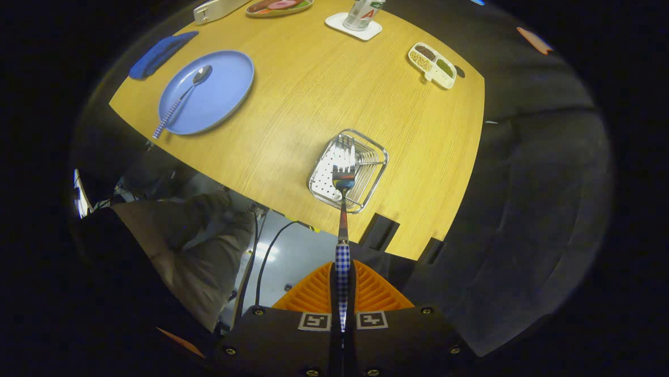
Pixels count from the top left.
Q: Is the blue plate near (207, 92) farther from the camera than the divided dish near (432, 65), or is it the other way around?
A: the divided dish
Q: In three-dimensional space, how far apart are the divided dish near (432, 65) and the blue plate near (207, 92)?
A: about 52.8 cm
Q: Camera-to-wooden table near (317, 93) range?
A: about 29.7 cm
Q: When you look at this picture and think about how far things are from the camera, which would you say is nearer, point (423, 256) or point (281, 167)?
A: point (281, 167)
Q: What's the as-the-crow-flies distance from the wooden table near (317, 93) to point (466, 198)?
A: about 66.1 cm
